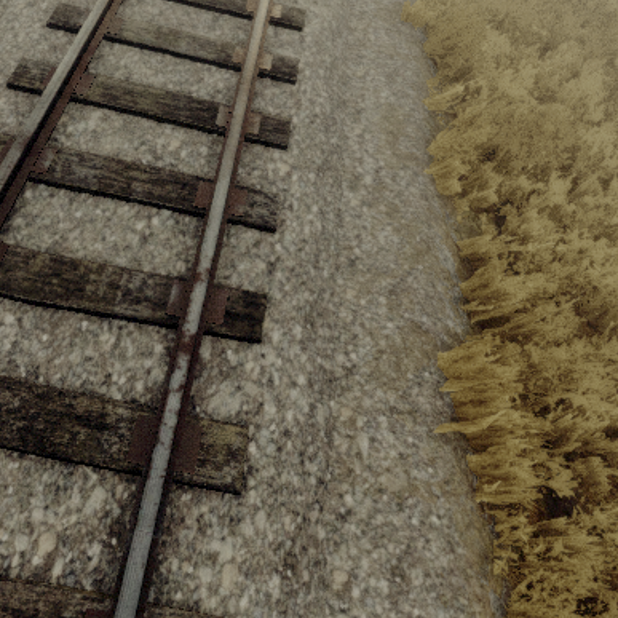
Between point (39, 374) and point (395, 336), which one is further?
point (395, 336)

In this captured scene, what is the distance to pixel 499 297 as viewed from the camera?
4.73m

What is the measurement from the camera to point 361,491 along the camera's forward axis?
3.33 metres

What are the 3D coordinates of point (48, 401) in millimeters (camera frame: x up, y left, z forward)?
(-542, 1534, 2841)

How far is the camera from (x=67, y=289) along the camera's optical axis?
323 cm

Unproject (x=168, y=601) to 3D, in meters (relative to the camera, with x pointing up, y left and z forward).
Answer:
(-1.49, 0.73, 2.58)

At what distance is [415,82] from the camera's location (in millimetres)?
5970

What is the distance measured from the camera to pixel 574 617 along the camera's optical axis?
334 centimetres

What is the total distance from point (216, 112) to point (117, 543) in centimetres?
357

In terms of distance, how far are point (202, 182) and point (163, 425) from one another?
2074 millimetres

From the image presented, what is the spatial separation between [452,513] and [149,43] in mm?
4816

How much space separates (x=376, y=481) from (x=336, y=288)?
4.82ft

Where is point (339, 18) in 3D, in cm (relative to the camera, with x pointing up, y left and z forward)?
(350, -33, 613)

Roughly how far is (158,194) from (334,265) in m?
1.51

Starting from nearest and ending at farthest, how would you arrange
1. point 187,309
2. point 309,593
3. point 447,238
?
point 309,593 < point 187,309 < point 447,238

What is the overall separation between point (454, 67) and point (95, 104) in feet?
14.7

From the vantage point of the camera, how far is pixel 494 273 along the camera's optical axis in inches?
182

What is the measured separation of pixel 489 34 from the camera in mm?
7178

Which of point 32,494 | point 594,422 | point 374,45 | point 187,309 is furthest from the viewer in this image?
point 374,45

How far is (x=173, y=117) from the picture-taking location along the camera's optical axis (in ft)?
14.2

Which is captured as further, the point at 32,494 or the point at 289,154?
the point at 289,154

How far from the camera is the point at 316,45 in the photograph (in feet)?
18.3

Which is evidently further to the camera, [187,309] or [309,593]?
[187,309]
